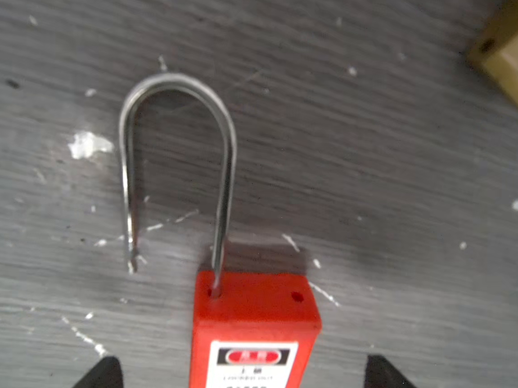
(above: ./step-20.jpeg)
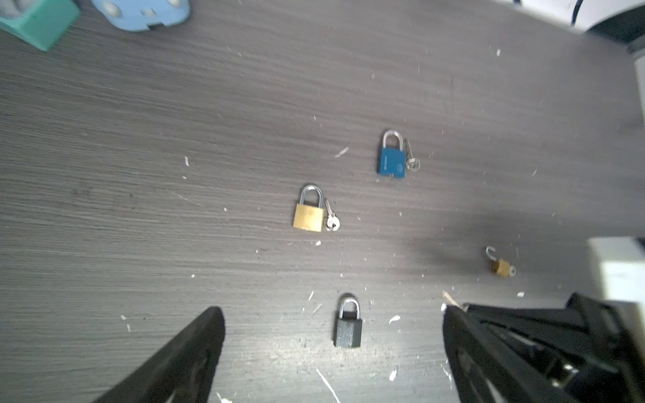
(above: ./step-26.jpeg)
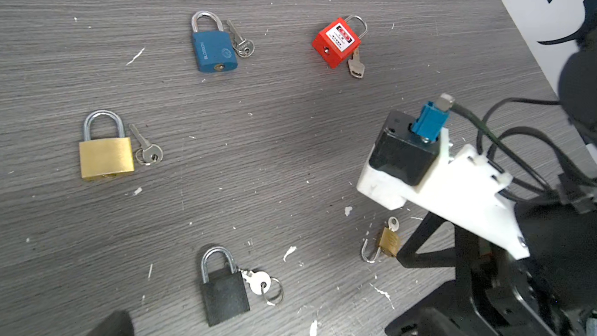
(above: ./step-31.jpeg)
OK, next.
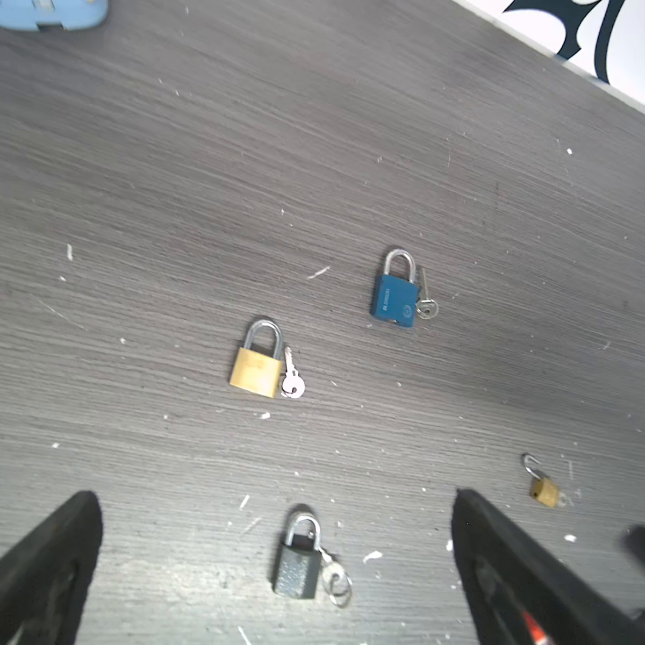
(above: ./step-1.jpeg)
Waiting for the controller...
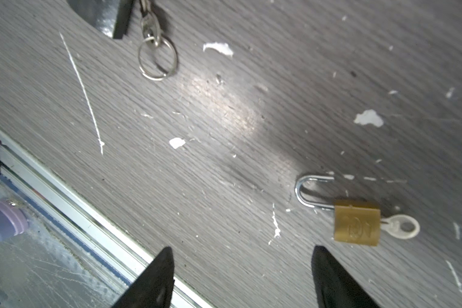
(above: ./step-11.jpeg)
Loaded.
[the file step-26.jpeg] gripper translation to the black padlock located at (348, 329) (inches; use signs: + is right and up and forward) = (0.9, -6.5, 4.2)
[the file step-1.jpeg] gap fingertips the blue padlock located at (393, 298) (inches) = 9.6
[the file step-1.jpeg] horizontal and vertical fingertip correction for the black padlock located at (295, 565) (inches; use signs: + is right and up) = (0.7, -7.0)
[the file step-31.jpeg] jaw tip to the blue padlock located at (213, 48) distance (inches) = 9.8
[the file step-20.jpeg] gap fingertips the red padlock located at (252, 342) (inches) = 0.5
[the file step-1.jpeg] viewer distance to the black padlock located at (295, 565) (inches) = 10.0
